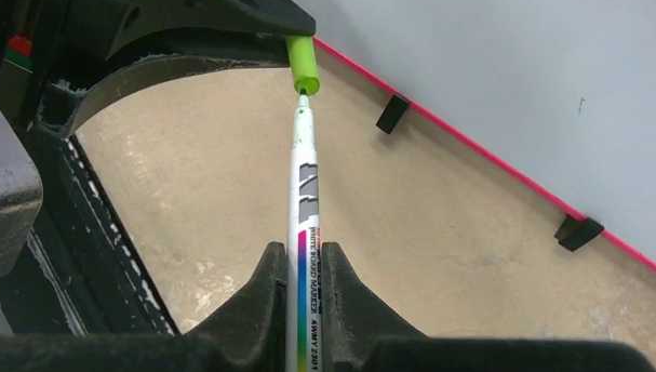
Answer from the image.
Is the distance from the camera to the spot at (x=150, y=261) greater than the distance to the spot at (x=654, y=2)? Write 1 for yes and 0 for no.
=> 1
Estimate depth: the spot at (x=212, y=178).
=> 37.0 cm
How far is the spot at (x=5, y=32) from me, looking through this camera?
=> 12.1 cm
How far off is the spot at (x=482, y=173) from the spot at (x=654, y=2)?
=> 15.7 cm
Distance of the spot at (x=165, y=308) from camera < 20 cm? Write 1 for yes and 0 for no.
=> 0
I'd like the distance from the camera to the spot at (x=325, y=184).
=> 36.9 cm
